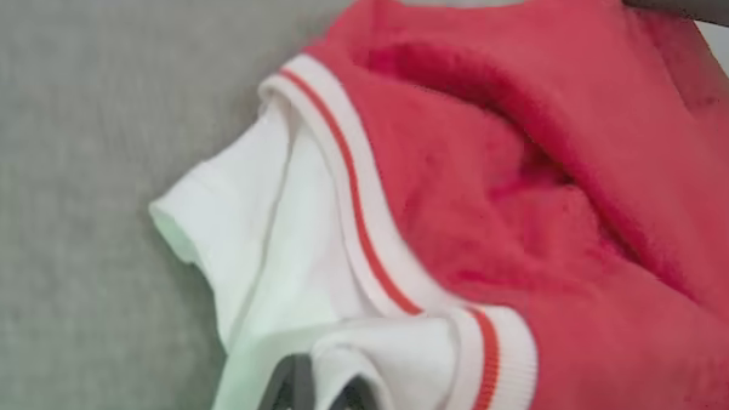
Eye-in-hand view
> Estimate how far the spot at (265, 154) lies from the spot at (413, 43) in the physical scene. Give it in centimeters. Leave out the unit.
7
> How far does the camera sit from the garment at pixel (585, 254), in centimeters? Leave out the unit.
19
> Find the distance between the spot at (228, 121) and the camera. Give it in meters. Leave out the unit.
0.15
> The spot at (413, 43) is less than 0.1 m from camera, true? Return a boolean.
false
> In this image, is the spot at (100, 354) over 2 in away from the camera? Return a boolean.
true
